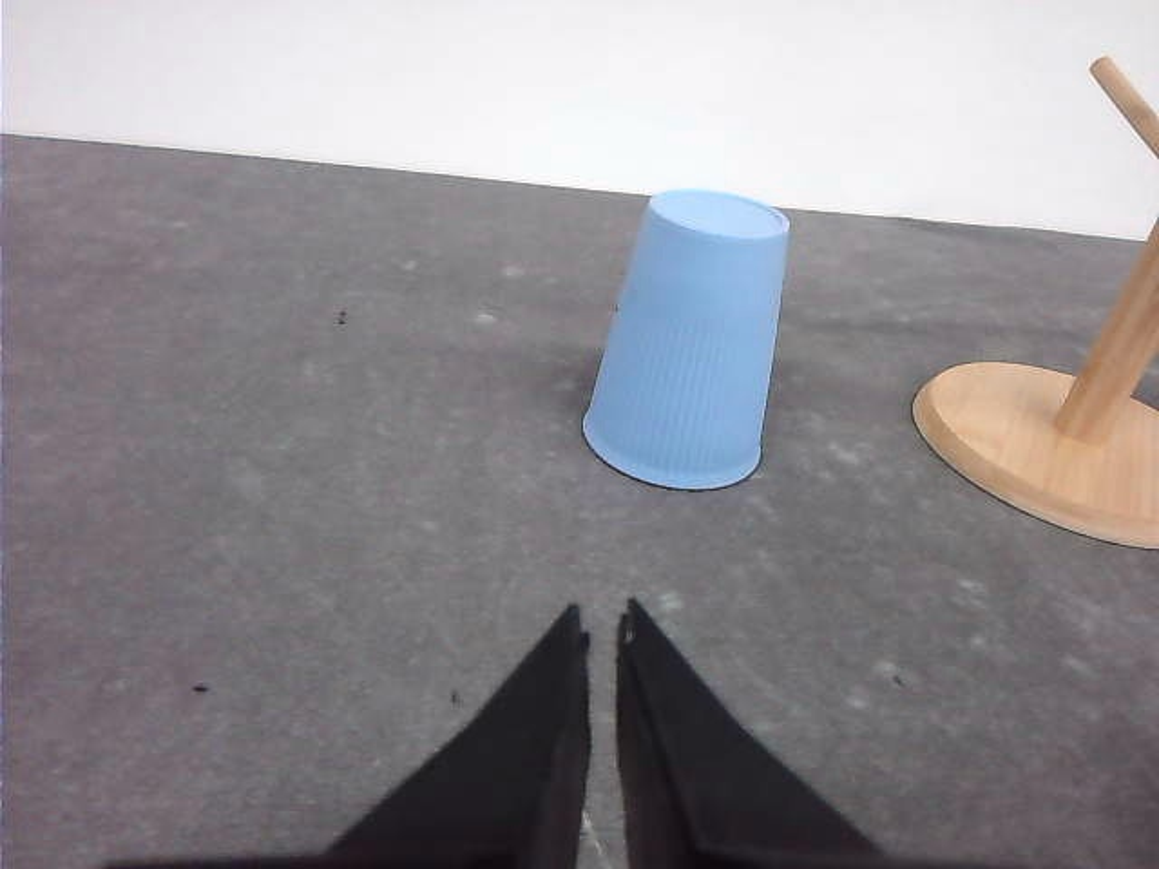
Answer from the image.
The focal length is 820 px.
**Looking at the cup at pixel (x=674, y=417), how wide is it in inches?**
2.7

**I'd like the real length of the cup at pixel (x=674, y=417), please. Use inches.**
5.0

